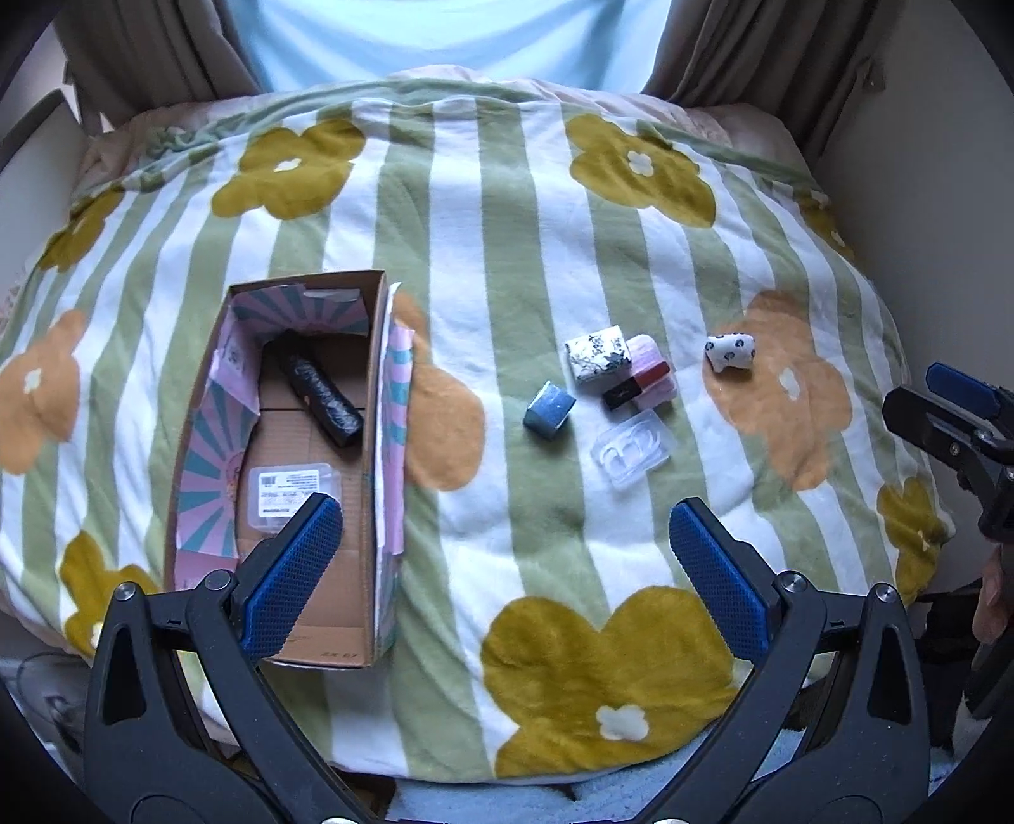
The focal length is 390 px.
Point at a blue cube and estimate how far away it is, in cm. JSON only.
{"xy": [549, 411], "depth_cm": 38.6}
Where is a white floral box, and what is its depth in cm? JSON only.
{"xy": [597, 352], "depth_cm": 42.1}
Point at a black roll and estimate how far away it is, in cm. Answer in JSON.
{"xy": [319, 399], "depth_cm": 36.4}
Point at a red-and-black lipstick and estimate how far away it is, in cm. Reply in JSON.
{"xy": [637, 385], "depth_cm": 41.0}
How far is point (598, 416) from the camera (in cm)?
41.6
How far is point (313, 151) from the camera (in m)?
0.49
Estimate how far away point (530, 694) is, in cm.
28.3
